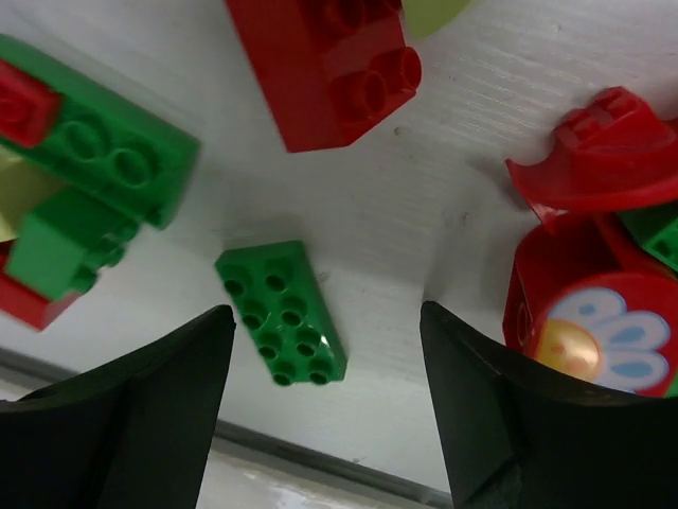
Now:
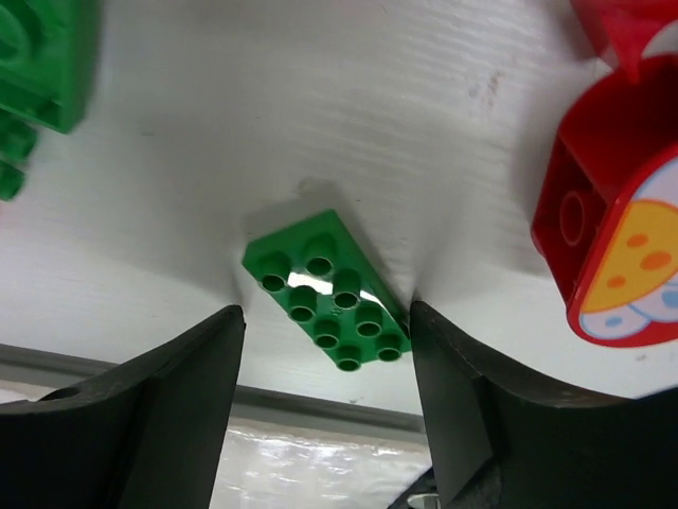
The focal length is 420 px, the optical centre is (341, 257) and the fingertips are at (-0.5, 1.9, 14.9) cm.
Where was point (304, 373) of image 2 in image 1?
[315, 428]
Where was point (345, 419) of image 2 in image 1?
[348, 478]
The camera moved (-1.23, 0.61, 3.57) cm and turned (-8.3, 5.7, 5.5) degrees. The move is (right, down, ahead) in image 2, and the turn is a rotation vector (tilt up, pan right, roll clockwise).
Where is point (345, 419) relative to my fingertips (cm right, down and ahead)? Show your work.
Match in image 1: (348, 478)
Lens distortion: small
Corrected for the turn = (348, 478) rotated by (8.3, -5.7, -5.5) degrees = (324, 406)
Shift in x = 324 - 345 = -21 px
Pixels from centre = 324 - 341 = -17 px
Depth = (focal length · move right - pixels from centre · move ahead) / shift = (420 · (-1.23) - (-17) · 3.57) / (-21) = (-516.6 - (-60.69)) / (-21) = -455.91 / (-21) = 21.7 cm
Right of the camera = (x - centre x) · depth / focal length = (345 - 341) · 21.7 / 420 = 0.2 cm
Down from the camera = (y - centre y) · depth / focal length = (419 - 257) · 21.7 / 420 = 8.4 cm
Offset = (right, down, depth) - fingertips = (0.2, 8.4, 21.7) - (-0.5, 1.9, 14.9) = (0.7, 6.5, 6.8) cm
Would closing now pinch that exact spot? no
